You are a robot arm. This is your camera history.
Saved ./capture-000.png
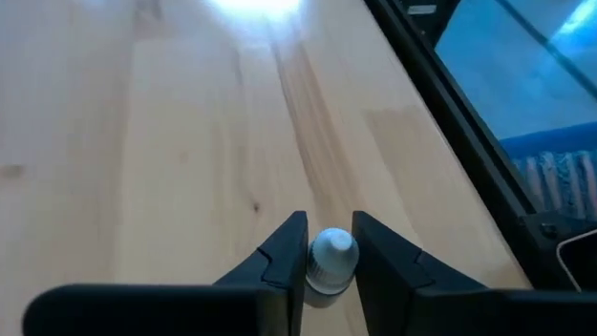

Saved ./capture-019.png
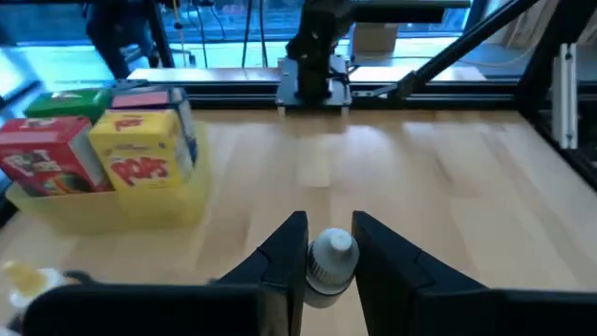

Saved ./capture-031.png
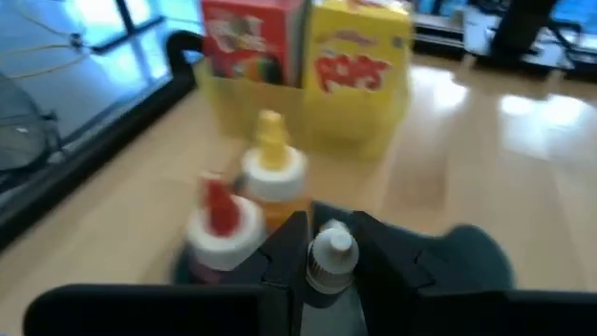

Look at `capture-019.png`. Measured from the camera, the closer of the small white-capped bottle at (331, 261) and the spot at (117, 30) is the small white-capped bottle at (331, 261).
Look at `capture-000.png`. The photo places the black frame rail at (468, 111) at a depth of 20.3 centimeters.
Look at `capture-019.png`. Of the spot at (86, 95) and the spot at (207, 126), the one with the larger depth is the spot at (207, 126).
